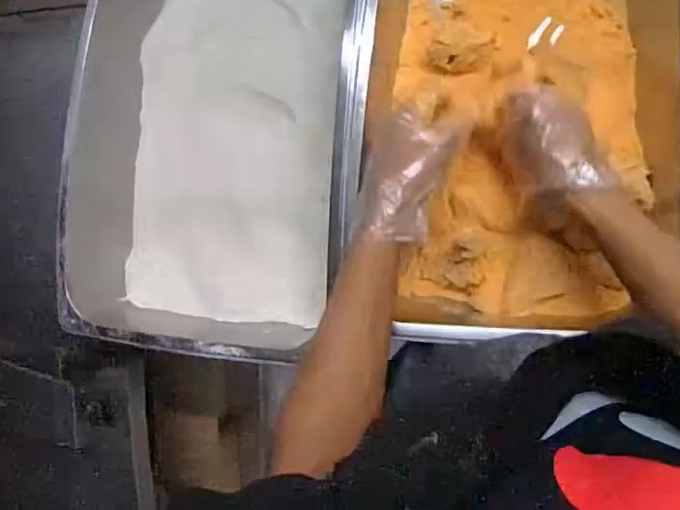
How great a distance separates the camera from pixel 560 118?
46.8cm

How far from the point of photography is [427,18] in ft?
2.10

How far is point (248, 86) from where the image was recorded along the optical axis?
65.6cm

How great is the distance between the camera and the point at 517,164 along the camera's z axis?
0.51 m

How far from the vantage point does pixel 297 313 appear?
0.65 meters

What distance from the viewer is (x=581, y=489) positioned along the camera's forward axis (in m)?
0.25

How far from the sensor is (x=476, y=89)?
1.818 feet

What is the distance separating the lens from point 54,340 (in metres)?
0.61
